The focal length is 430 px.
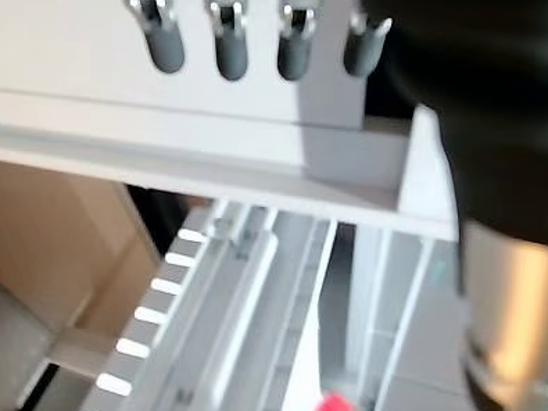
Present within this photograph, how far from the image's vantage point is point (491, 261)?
0.275 feet

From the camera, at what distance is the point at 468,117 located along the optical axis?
5.9cm

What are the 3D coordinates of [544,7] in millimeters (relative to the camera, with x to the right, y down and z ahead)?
(29, -22, 47)

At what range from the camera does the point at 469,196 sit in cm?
7.4

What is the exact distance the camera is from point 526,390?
0.428 feet

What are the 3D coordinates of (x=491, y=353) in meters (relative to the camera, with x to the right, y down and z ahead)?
(0.059, 0.040, 0.119)

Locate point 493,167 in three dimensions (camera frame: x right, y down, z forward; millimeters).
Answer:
(32, -6, 63)

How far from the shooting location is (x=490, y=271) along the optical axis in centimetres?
8.7

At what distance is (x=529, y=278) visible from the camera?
3.24 inches

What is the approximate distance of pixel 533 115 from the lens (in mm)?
54

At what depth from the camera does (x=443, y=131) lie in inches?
2.66

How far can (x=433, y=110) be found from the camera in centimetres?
6.6
